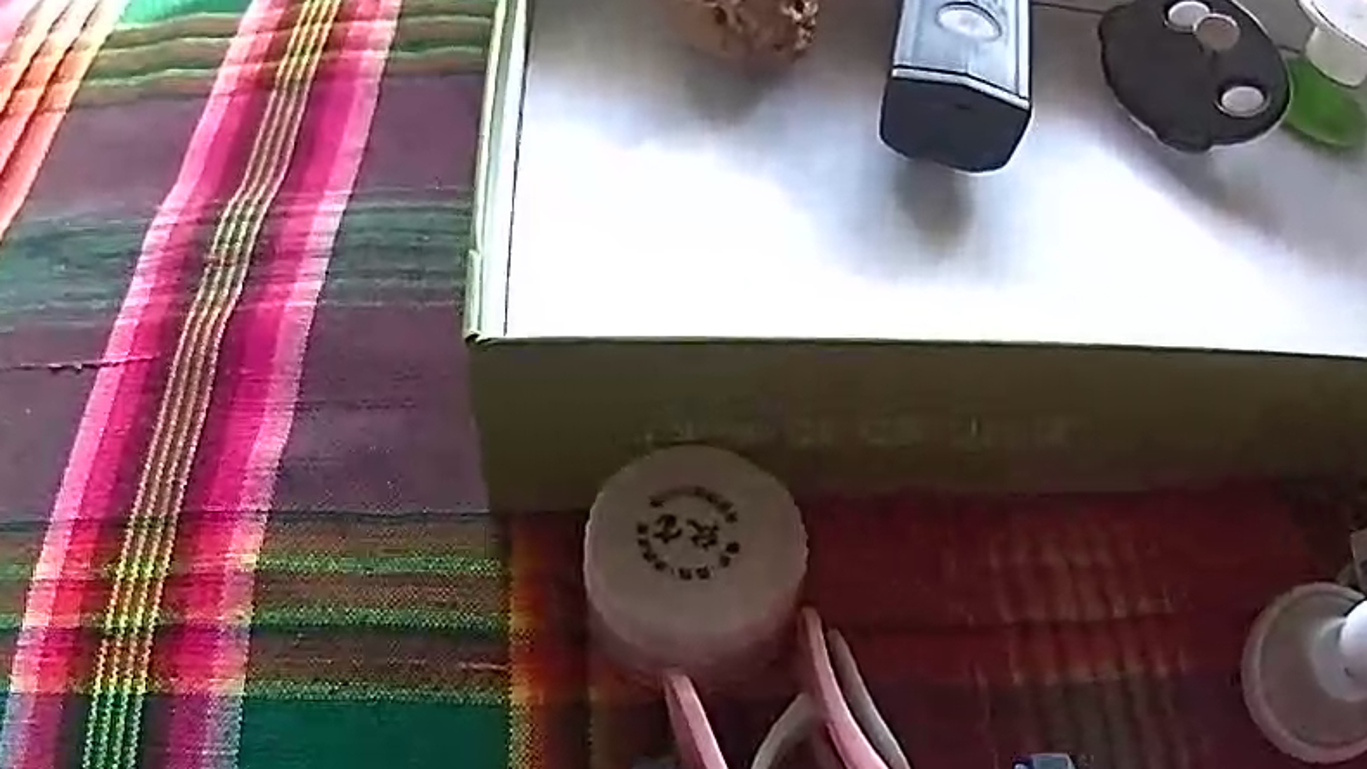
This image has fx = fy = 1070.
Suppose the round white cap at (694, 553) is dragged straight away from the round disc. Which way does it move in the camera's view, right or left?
left
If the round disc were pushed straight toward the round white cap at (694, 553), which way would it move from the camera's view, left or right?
left
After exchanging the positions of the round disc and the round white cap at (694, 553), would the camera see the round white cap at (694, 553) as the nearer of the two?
no
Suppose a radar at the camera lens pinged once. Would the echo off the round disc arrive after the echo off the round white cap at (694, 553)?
yes
